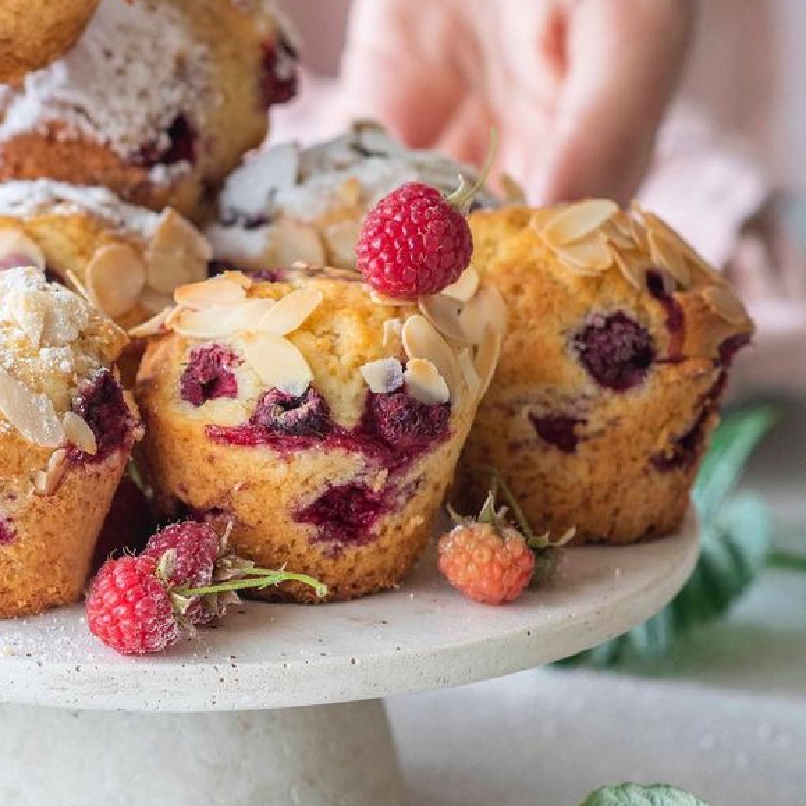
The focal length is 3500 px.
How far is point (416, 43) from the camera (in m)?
0.989
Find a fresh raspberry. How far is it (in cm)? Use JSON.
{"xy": [414, 242], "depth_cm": 67.8}
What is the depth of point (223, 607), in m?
0.680
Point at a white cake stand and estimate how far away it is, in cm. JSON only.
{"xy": [120, 728], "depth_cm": 71.2}
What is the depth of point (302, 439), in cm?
68.3
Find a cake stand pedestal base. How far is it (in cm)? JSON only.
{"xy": [125, 801], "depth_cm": 71.3}
